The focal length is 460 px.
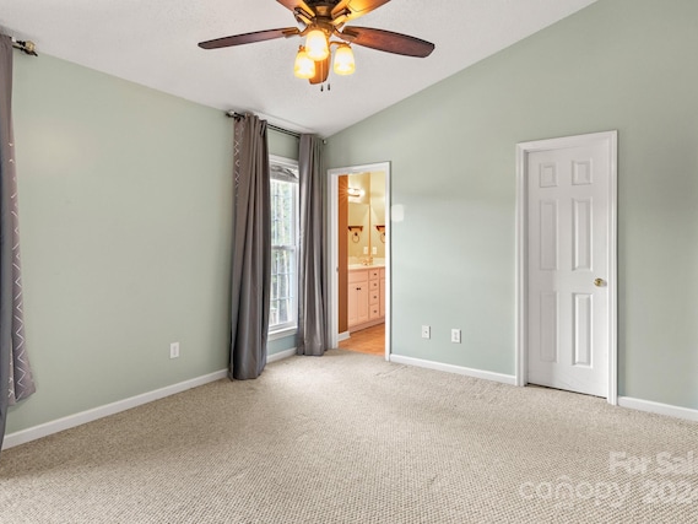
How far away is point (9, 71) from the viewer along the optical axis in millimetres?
2483

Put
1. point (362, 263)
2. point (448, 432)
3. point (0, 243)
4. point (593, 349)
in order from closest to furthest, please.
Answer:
point (0, 243) → point (448, 432) → point (593, 349) → point (362, 263)

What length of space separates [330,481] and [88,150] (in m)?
2.52

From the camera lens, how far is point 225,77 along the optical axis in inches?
133

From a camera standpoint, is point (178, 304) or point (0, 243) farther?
point (178, 304)

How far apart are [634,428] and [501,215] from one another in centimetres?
181

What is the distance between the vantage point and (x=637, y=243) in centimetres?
330

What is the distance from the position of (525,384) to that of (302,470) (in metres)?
2.24

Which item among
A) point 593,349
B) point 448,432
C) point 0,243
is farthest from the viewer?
point 593,349

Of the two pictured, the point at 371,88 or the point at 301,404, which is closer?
the point at 301,404

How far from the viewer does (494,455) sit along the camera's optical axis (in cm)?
256

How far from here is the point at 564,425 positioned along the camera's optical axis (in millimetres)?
3012

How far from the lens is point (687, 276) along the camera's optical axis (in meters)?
3.12

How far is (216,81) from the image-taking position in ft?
11.2

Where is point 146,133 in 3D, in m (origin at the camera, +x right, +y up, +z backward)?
(-1.47, 0.93, -3.29)

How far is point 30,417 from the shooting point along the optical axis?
8.89ft

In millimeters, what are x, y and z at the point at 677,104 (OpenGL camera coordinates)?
(2238, 1070, -3135)

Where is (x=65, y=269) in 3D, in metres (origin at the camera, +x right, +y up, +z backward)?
(-1.78, -0.05, -2.85)

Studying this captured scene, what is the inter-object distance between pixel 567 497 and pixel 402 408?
131 cm

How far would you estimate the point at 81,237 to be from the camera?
9.59ft

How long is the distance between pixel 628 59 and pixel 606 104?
12.9 inches

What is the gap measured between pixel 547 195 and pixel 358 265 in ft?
10.5
